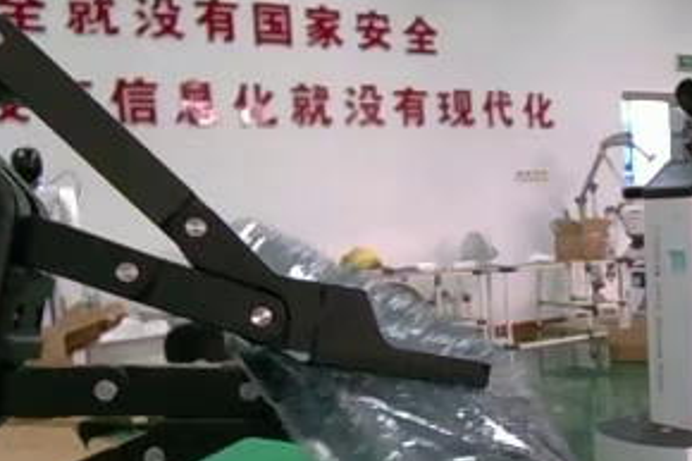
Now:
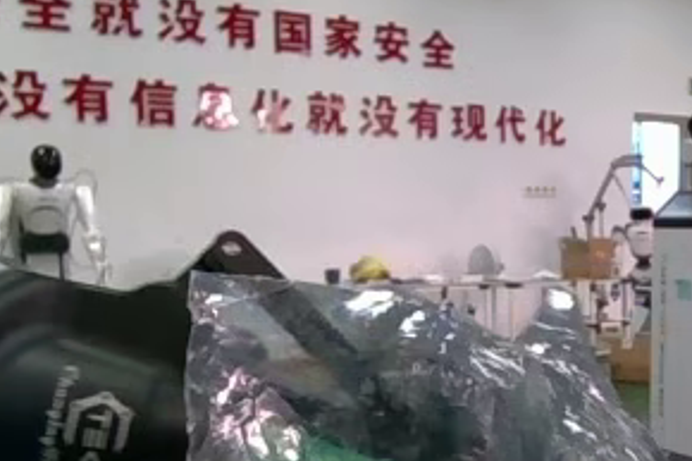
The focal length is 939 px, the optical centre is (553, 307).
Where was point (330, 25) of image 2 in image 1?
[310, 15]
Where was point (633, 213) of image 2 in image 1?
[625, 192]
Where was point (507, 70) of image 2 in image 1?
[491, 54]
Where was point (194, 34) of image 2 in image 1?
[172, 30]
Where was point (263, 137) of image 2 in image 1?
[248, 131]
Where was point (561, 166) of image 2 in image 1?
[551, 148]
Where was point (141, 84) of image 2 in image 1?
[121, 83]
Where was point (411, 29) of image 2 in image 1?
[393, 16]
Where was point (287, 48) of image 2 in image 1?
[268, 41]
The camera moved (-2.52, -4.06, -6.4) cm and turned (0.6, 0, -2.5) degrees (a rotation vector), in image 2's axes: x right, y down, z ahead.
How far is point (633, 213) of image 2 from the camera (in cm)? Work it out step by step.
In image 1: (625, 192)
Lens distortion: small
Corrected for the turn = (625, 192) rotated by (-0.6, 0, 2.5) degrees = (630, 205)
Disparity in y = 205 − 213 = -8 px, too small to triangulate
Estimated depth ≈ 635.2 cm
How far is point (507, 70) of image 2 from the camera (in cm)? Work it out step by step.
In image 1: (491, 54)
Lens distortion: small
Corrected for the turn = (491, 54) rotated by (-0.6, 0, 2.5) degrees = (502, 62)
Disparity in y = 62 − 70 = -8 px, too small to triangulate
Estimated depth ≈ 614.9 cm
